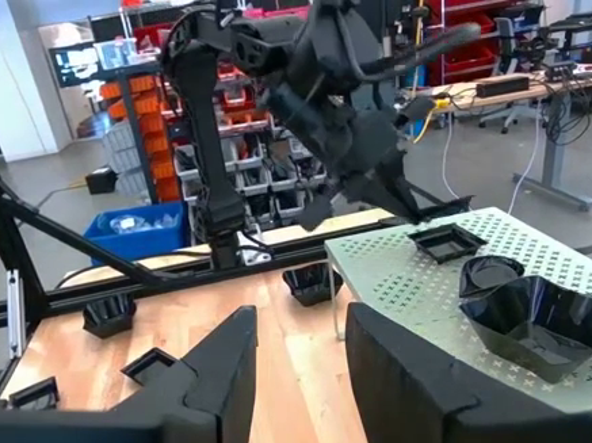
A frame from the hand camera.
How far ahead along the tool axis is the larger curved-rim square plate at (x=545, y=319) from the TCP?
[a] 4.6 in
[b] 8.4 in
[b] 8.4 in
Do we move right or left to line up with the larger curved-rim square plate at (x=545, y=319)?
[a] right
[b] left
[a] right
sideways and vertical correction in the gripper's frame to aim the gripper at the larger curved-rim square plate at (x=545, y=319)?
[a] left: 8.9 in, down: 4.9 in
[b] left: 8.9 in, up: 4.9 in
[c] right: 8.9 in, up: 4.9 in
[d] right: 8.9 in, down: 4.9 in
[d] right: 8.9 in, down: 4.9 in
